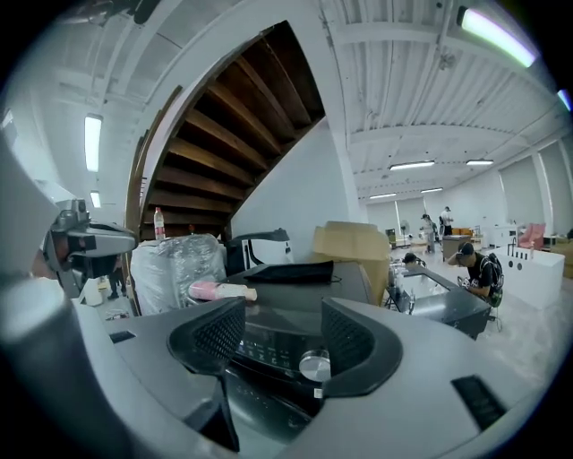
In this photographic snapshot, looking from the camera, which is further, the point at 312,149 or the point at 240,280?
the point at 312,149

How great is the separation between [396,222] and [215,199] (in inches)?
219.15

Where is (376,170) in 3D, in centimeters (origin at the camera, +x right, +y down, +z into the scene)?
(260.9, -168.3, 328.4)

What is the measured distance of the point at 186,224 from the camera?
4.990 ft

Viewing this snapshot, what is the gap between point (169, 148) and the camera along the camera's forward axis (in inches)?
29.26

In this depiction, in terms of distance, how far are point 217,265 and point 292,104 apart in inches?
66.52

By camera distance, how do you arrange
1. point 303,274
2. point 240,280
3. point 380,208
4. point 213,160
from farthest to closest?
point 380,208 → point 213,160 → point 240,280 → point 303,274

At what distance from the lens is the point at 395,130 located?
5.271ft

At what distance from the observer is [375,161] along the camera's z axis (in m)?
2.792

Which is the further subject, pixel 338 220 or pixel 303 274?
pixel 338 220

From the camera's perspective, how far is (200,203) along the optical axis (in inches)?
57.92

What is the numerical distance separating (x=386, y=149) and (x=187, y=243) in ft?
11.739

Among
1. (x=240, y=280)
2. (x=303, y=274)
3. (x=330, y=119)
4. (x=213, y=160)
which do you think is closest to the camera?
(x=303, y=274)

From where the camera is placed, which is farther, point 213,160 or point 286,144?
point 286,144

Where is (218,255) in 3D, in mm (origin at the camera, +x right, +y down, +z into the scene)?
(-484, 193, 914)

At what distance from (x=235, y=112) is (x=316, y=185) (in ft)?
3.775

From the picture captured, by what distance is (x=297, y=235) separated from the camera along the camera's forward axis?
5.499ft

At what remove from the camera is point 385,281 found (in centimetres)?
76.5

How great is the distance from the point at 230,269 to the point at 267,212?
861 mm

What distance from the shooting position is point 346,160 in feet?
6.286

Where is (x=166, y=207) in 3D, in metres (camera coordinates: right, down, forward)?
(-1.323, -0.242, 1.200)

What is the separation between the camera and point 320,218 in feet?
5.211

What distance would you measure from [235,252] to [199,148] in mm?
1065
